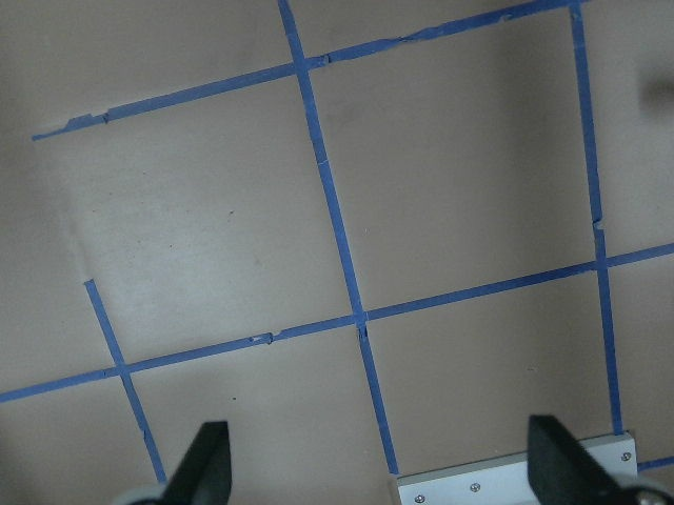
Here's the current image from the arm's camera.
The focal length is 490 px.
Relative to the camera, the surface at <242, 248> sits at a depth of 18.3 in.
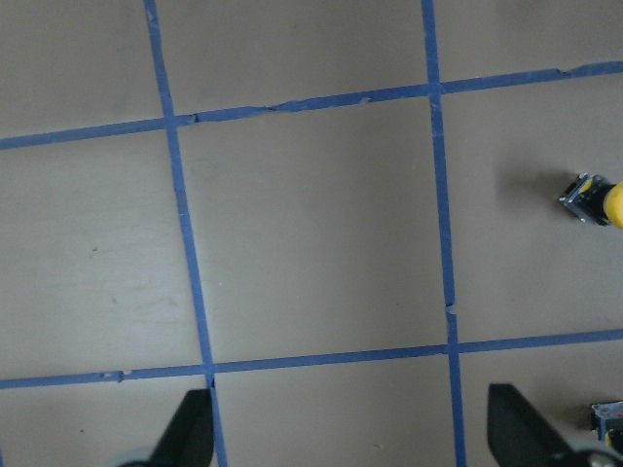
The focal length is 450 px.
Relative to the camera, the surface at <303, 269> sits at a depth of 16.8 in.
